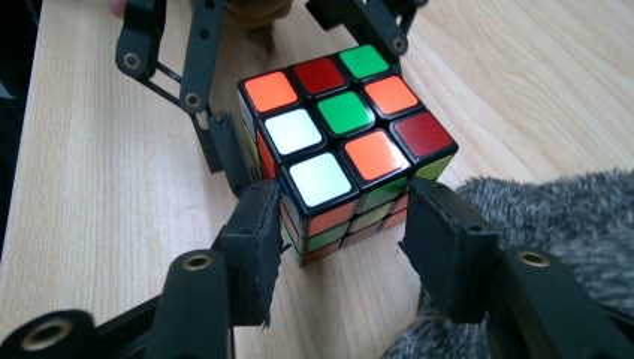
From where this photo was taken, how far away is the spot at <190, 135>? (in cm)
16.7 cm.
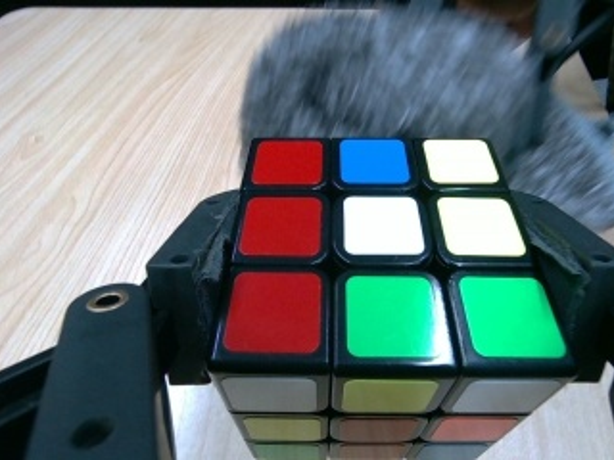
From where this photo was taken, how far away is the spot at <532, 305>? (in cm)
6.0 cm.
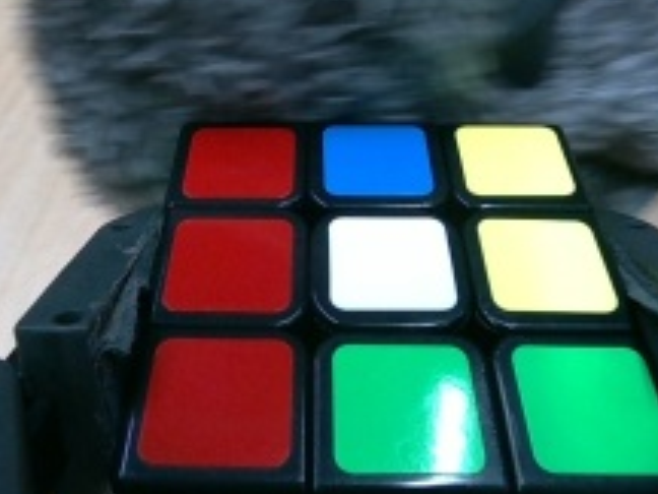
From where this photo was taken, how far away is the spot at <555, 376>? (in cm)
6.2 cm.
